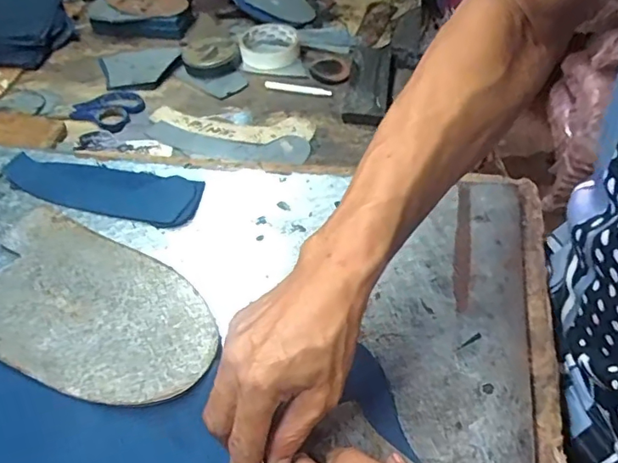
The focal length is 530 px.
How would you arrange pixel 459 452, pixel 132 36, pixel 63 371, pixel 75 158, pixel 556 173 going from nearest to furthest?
pixel 459 452 < pixel 63 371 < pixel 75 158 < pixel 132 36 < pixel 556 173

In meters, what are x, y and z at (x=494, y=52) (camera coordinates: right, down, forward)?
(0.118, -0.114, 0.344)

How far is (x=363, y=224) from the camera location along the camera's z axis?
0.33 meters

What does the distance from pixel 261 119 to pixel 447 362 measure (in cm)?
38.3

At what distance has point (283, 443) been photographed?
12.78 inches

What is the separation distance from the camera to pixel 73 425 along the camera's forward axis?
0.37m

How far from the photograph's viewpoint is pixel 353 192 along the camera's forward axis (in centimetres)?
34.7

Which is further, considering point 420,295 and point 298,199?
point 298,199

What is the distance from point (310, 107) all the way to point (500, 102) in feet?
1.12

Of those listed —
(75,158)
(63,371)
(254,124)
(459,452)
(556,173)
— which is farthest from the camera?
(556,173)

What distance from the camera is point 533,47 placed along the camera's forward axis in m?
0.36

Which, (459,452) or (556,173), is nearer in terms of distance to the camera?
(459,452)

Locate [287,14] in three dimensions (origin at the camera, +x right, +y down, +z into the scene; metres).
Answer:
(-0.035, -0.348, 0.844)

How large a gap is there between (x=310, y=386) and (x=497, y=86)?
0.23m

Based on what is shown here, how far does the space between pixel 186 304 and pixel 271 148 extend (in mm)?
237

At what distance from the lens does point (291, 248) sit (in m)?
0.49

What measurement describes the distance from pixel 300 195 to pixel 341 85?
0.762 ft

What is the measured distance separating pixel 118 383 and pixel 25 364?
0.273 ft

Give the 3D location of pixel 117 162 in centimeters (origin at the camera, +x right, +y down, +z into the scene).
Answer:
(-21.2, -7.7, 57.2)

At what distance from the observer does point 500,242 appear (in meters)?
0.47

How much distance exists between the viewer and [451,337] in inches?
16.48

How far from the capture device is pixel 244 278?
0.47m

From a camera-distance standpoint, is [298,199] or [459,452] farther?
[298,199]
